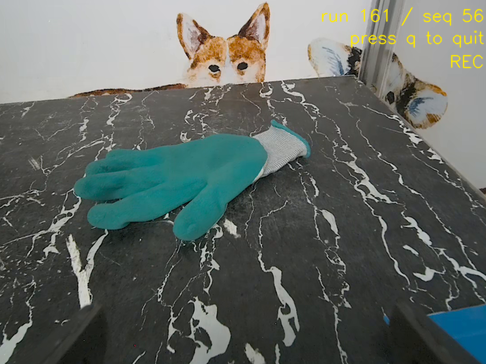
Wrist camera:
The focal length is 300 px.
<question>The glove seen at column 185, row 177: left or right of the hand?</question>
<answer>left</answer>
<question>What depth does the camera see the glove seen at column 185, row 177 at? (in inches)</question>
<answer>about 11.2 in</answer>
